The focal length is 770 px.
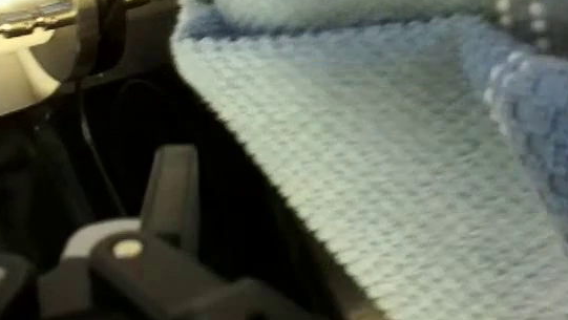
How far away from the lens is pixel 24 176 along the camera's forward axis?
0.638 meters

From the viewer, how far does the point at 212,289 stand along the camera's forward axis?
4.03 inches

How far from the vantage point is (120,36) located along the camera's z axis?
50.9 cm

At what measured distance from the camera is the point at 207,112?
1.448ft

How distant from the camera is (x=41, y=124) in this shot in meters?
0.652

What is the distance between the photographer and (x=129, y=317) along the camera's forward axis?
4.26 inches

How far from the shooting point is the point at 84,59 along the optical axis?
1.760 ft

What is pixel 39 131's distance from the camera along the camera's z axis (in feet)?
2.136

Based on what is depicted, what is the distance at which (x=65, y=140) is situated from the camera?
2.092ft
